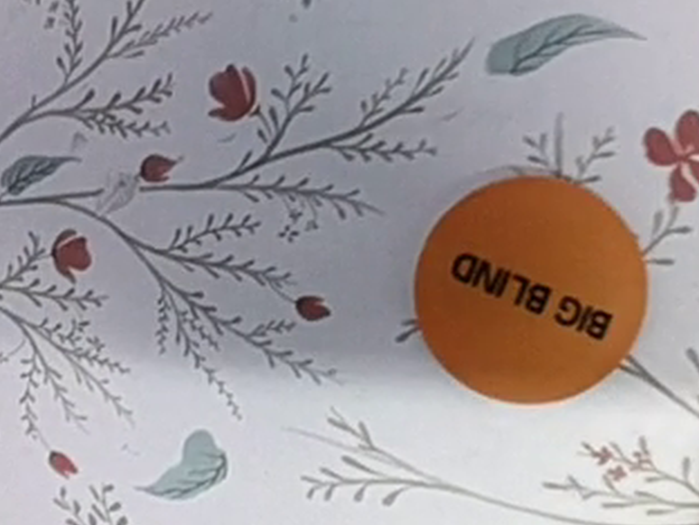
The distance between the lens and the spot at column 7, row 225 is 18.1 centimetres.
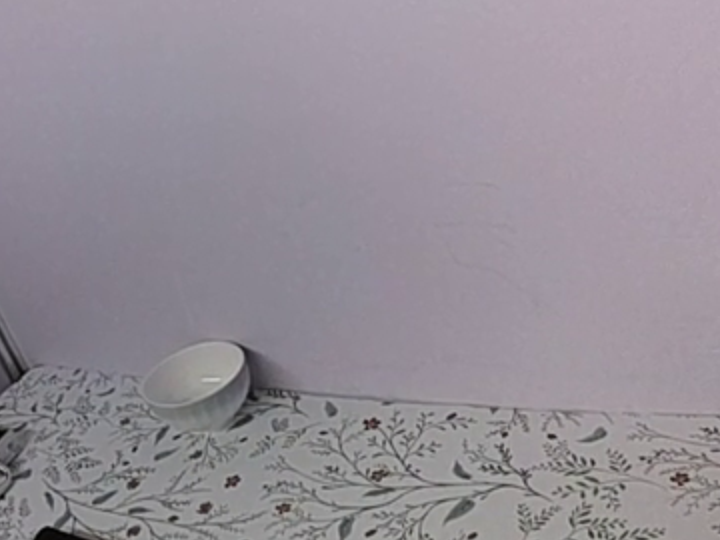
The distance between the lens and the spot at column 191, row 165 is 64.0 centimetres.
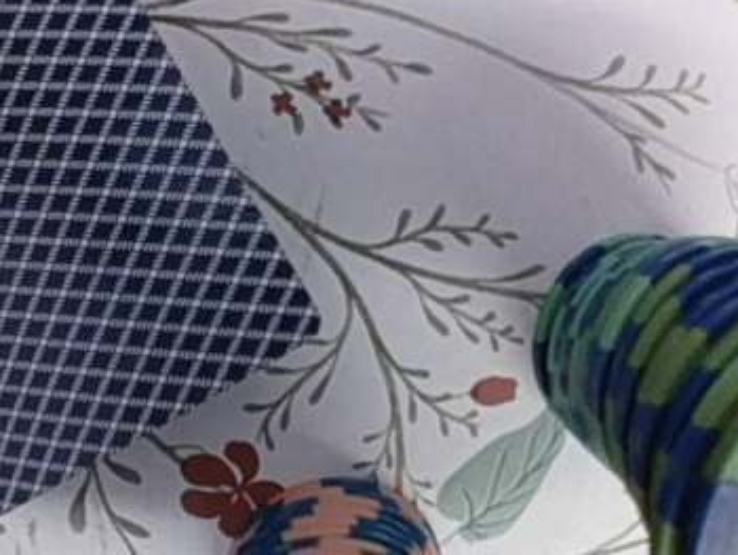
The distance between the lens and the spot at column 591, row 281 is 10.8 centimetres.
